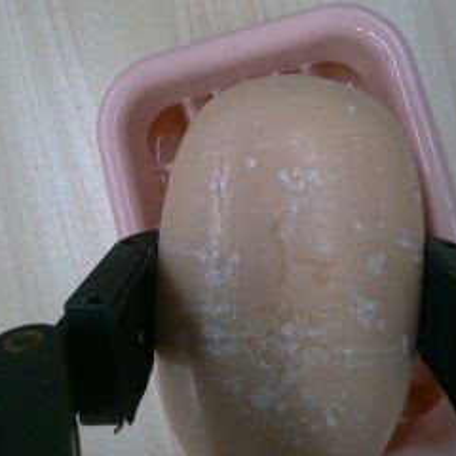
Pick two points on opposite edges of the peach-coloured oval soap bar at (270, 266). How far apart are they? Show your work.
True span ~ 5.1 cm
Opposite edges: (158, 266), (420, 266)
Span in pixels = 420 - 158 = 262 px
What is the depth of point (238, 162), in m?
0.07
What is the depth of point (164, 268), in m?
0.08
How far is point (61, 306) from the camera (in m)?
0.14
